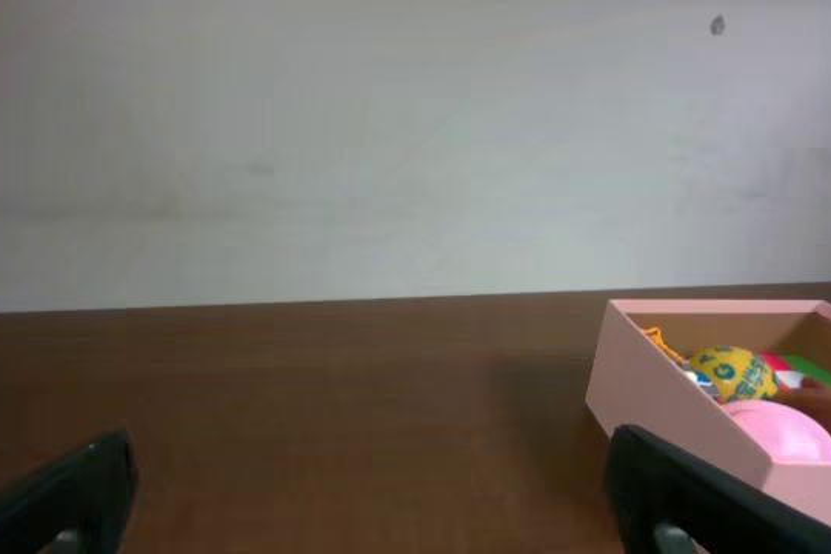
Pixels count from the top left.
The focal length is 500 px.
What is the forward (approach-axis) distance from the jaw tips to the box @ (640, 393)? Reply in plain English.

Ignoring sideways offset, the box @ (640, 393) is ahead of the fingertips along the gripper's pointing direction by 22.3 centimetres.

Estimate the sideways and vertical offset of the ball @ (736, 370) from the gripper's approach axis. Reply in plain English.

The alignment correction needed for the ball @ (736, 370) in the end effector's frame is 28.7 centimetres to the right and 16.5 centimetres down.

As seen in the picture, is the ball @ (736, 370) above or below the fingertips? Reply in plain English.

The ball @ (736, 370) appears above the fingertips in the picture.

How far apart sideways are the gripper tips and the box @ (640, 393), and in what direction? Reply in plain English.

The left/right gap between the gripper fingers and the box @ (640, 393) measures 19.9 centimetres to the right.

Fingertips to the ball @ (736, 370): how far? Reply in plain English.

Measured at the fingertips, my distance to the ball @ (736, 370) is 41.4 centimetres.

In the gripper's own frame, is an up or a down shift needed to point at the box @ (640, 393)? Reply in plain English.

For pointing at the box @ (640, 393), the required vertical shift in the gripper frame is down.

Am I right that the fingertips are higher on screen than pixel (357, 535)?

Yes.

